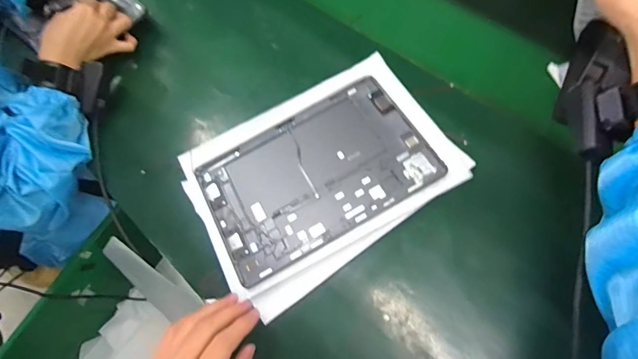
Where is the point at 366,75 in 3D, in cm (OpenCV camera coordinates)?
(6.0, -13.3, 48.9)

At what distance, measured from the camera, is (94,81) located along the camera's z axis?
51.0 cm

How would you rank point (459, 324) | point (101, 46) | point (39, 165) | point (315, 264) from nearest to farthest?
point (459, 324) → point (315, 264) → point (39, 165) → point (101, 46)

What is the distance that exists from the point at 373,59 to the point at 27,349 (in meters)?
0.68

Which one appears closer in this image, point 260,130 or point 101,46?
point 260,130

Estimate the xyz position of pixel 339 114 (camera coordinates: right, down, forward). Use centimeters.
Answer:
(2.6, -8.1, 47.8)

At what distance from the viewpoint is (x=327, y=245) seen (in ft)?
1.35

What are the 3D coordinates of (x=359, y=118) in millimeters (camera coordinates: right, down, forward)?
(50, -76, 471)

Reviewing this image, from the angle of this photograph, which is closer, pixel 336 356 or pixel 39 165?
pixel 336 356

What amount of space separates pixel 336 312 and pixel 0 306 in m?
0.70

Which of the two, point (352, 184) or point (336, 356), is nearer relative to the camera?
point (336, 356)

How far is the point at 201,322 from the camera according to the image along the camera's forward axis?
338mm

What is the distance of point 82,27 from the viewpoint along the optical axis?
50.7 centimetres

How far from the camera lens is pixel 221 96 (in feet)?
1.76

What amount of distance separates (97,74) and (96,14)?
8.8 centimetres

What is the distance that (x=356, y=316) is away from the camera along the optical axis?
39.0 cm

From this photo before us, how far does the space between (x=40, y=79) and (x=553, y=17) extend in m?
0.69

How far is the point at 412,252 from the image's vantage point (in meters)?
0.41

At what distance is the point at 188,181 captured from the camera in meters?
0.47

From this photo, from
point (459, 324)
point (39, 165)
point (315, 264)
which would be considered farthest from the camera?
point (39, 165)

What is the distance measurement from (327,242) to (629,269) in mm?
254

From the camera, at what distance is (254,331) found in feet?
1.30

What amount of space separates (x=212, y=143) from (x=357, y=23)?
0.28 meters
